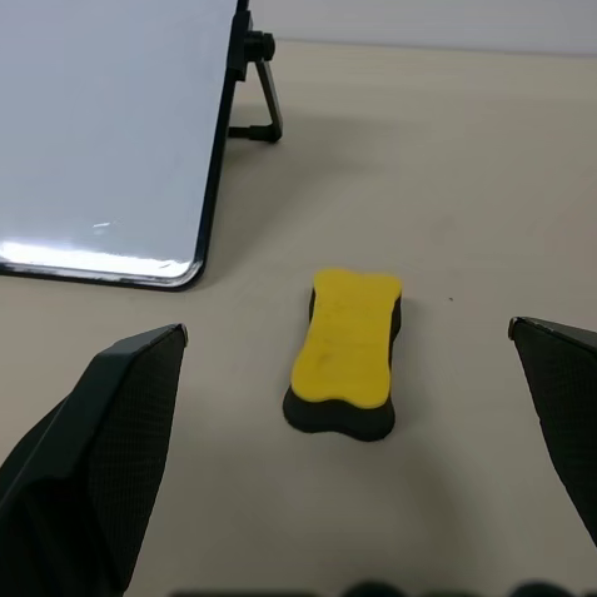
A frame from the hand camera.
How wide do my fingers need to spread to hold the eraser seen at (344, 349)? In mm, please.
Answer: 30 mm.
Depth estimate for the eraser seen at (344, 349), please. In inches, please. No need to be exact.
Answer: 7 in.
